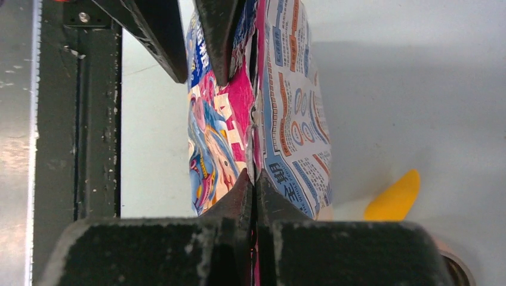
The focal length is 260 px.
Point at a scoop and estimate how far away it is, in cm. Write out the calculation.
Position in the image: (389, 208)
Edge pixels: (386, 190), (406, 214)
Size in the image = sqrt((406 - 386)^2 + (214 - 190)^2) = 31 px
Real size: about 4.4 cm
Depth = focal length * real size / size in the image = 260 * 4.4 / 31 = 36.9 cm
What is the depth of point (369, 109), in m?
0.44
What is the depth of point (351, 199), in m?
0.43
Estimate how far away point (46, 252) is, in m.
0.38
